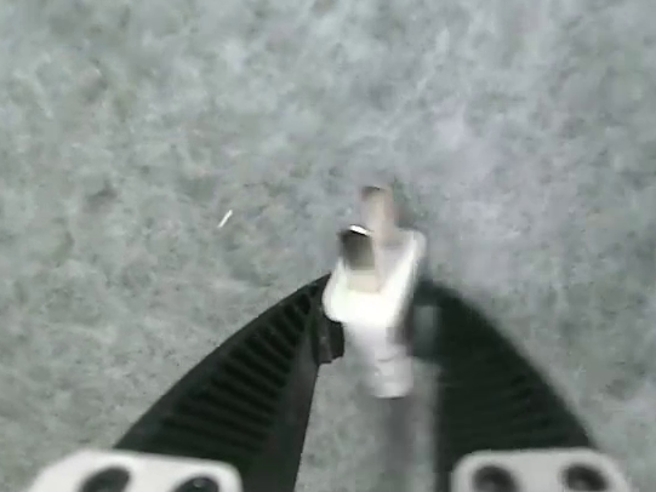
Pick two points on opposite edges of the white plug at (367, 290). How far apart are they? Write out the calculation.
Actual size ≈ 1.8 cm
Edge pixels: (326, 287), (412, 295)
Apparent size = √((412 − 326)² + (295 − 287)²) = 86 px
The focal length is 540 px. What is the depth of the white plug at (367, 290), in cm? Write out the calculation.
Depth = focal length × actual size ÷ apparent size = 540 × 1.8 ÷ 86 = 11.3 cm
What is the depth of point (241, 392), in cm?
9.2
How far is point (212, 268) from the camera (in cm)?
12.2
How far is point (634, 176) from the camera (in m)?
0.112
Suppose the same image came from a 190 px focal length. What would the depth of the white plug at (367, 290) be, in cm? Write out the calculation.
Depth = focal length × actual size ÷ apparent size = 190 × 1.8 ÷ 86 = 4.0 cm
